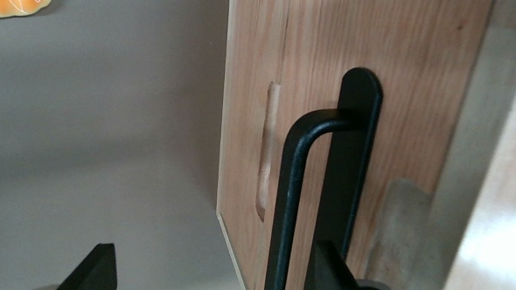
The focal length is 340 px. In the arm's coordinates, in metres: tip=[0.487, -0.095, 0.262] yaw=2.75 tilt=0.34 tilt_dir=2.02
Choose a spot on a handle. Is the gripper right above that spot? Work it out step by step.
Handle: pixel (353, 120)
Where the gripper would land: (169, 86)
Offset right in the image ≈ 0.066 m
Offset up in the image ≈ 0.053 m (measured in the arm's xy plane; from this camera angle, the point appears below the landing spot)
Image right, in the arm's axes = (cos(yaw), sin(yaw)) = (cos(2.75), sin(2.75)) = (-0.924, 0.382)
Image up, in the arm's axes = (-sin(yaw), cos(yaw)) = (-0.382, -0.924)
Move = offset right · image right + offset up · image up = 0.066 · (-0.924, 0.382) + 0.053 · (-0.382, -0.924) = (-0.081, -0.024) m
New position = tip + move = (0.487, -0.095) + (-0.081, -0.024) = (0.406, -0.119) m
Length of the move = √((-0.081)² + (-0.024)²) = 0.084 m
Lined up (within 0.02 m)? 0.084 ≥ 0.02, so no
